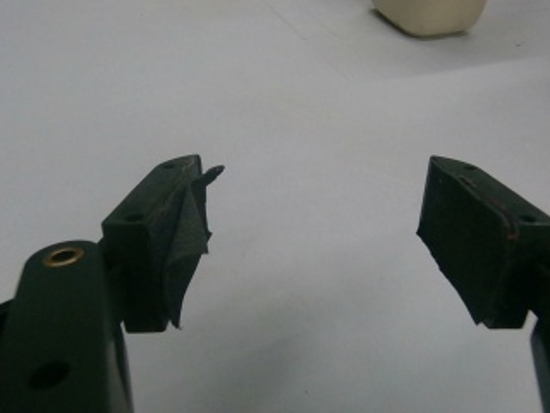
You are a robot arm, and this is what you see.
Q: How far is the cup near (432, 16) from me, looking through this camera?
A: The camera is 11.6 inches from the cup near (432, 16).
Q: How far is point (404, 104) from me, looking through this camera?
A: The camera is 9.6 inches from point (404, 104).
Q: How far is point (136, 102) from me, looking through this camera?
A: The camera is 8.8 inches from point (136, 102).
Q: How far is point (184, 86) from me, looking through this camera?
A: The camera is 9.4 inches from point (184, 86).
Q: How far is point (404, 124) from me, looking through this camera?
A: The camera is 9.0 inches from point (404, 124).
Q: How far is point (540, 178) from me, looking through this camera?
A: The camera is 8.0 inches from point (540, 178).
